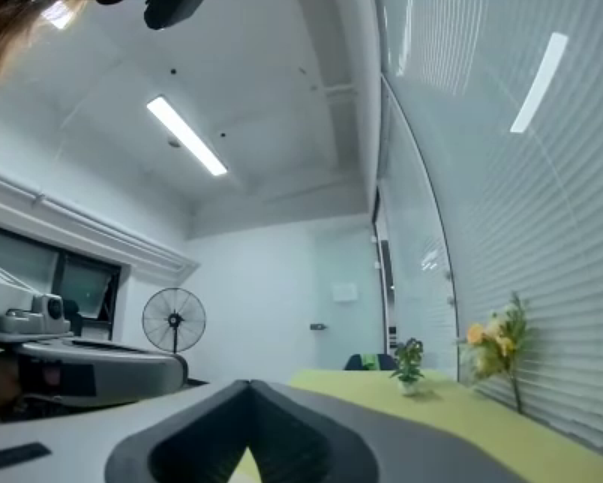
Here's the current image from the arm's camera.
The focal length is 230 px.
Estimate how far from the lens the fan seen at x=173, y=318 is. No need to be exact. 236 cm.
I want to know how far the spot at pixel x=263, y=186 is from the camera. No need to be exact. 378 cm.
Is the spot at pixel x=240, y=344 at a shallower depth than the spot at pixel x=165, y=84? No.
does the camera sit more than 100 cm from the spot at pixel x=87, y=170 Yes.
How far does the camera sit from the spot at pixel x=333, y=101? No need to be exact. 255 cm.
